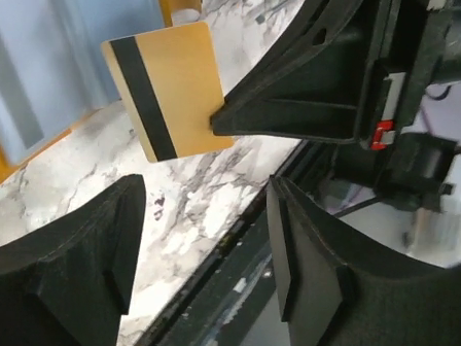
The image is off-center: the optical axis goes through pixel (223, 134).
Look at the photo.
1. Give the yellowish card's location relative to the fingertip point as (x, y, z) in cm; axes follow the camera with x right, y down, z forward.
(-2.3, -4.3, 6.6)
